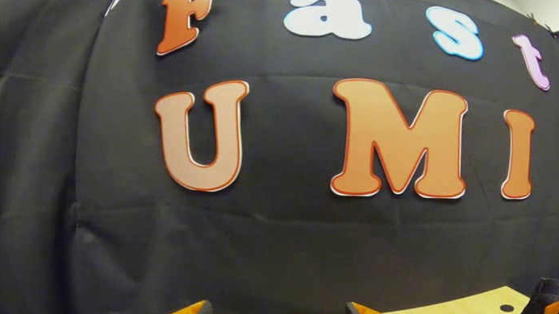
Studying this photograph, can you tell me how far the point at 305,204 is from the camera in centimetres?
56.9

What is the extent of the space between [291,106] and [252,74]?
145 mm

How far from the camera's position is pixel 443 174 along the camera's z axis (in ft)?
1.895

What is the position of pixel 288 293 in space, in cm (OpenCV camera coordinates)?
(2.2, 37.7, 54.9)

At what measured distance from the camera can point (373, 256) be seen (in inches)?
21.92

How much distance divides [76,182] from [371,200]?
2.860 ft

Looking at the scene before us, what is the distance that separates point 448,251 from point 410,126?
0.404 meters

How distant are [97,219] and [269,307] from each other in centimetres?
58.8

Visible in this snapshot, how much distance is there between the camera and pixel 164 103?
648mm

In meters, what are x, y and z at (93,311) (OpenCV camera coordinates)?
(-0.645, 0.558, 0.549)

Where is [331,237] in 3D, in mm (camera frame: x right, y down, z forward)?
(121, 211, 561)

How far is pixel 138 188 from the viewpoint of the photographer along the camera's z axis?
639 millimetres

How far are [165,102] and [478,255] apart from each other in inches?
41.37

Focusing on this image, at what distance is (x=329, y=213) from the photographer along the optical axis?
1.861 feet

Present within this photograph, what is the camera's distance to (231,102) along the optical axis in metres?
0.622

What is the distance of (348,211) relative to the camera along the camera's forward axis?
568mm

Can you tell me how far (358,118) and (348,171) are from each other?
147 mm

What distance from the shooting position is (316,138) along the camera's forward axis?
58.9cm
